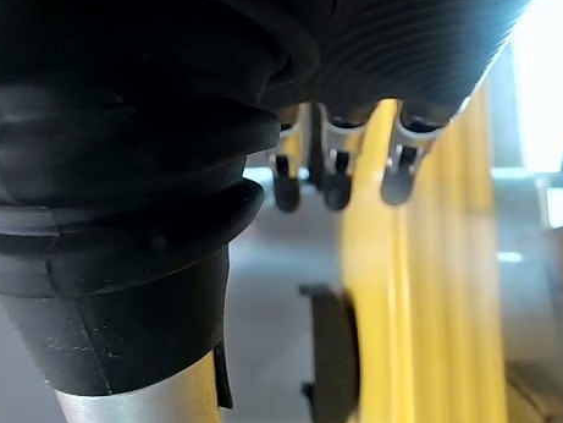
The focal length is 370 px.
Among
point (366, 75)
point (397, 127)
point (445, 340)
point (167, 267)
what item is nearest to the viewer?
point (167, 267)

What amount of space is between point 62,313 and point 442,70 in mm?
94

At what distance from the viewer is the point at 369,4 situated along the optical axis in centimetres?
7.1

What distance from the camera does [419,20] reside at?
7.5 centimetres

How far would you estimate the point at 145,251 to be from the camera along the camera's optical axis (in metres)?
0.060

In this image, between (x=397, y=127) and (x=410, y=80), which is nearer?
(x=410, y=80)

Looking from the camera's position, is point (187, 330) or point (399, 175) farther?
point (399, 175)

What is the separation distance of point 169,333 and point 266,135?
44 millimetres

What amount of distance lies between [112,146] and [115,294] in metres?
0.027

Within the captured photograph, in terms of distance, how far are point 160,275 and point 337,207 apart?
0.130 m

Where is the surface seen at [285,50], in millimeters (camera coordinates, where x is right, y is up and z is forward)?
(1, 30, 72)

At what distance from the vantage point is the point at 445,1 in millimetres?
70

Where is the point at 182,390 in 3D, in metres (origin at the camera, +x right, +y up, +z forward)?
(-0.021, -0.039, 0.077)

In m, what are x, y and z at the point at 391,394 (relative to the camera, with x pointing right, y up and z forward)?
(0.062, -0.103, 0.199)

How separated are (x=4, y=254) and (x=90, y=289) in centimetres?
1.3

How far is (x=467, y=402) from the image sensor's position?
0.617ft

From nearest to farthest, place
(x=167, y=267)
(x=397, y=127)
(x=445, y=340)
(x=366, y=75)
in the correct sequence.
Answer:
(x=167, y=267)
(x=366, y=75)
(x=397, y=127)
(x=445, y=340)

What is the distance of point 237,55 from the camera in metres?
0.063

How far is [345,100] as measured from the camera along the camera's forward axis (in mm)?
106

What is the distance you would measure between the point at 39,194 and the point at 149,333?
3.2cm

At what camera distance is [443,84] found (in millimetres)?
94

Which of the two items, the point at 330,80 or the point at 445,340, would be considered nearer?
the point at 330,80

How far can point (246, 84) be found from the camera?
0.067 meters
